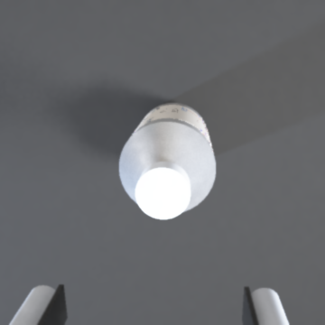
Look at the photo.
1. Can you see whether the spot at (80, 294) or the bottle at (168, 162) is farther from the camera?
That would be the spot at (80, 294).
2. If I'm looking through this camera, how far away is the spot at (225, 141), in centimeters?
Its depth is about 32.9 centimeters.
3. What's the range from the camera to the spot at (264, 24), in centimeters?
Depth: 29.8 centimeters.
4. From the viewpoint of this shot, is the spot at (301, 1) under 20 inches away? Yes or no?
yes
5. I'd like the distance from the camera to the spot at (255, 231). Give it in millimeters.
I'd estimate 353 millimeters.
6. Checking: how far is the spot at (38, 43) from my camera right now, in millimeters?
Roughly 316 millimeters from the viewpoint.
